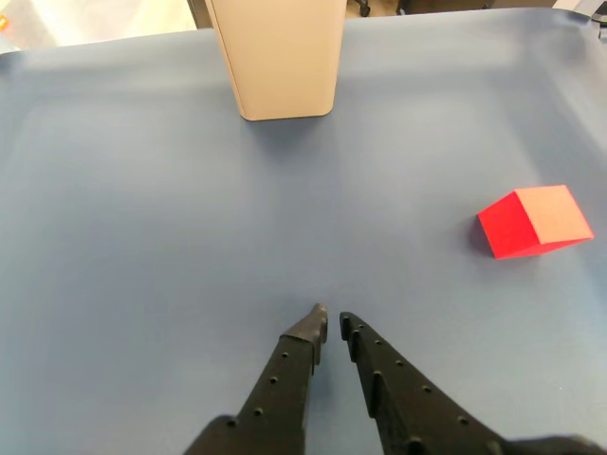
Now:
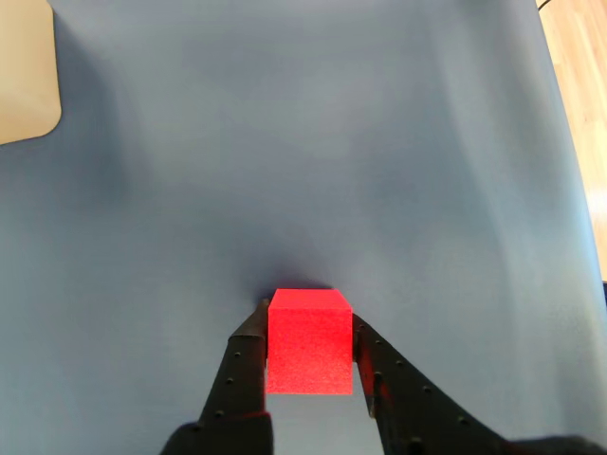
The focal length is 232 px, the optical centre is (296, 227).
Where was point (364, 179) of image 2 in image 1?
[539, 142]
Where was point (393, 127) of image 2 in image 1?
[556, 109]
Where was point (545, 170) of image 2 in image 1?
out of view
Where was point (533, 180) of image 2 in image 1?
out of view
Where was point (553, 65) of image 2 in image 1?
out of view
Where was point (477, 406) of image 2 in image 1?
out of view
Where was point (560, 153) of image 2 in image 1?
out of view
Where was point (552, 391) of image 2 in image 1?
out of view
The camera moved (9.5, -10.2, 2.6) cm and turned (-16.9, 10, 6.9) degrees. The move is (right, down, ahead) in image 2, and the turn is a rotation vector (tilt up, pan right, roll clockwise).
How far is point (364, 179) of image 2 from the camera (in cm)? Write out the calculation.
In image 1: (539, 142)
Lens distortion: small
Corrected for the turn = (539, 142) rotated by (16.9, -10, -6.9) degrees = (483, 46)
Parallax in y = 46 - 179 = -133 px
Pixels from centre = 46 - 227 = -181 px
Depth = (focal length · move down - pixels from centre · move ahead) / parallax = (232 · (-10.2) - (-181) · 2.6) / (-133) = (-2366.4 - (-470.6)) / (-133) = -1895.8 / (-133) = 14.3 cm
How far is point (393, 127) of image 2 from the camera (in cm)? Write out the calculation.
In image 1: (556, 109)
Lens distortion: too large to triangulate
Depth by eye ≈ 14.2 cm
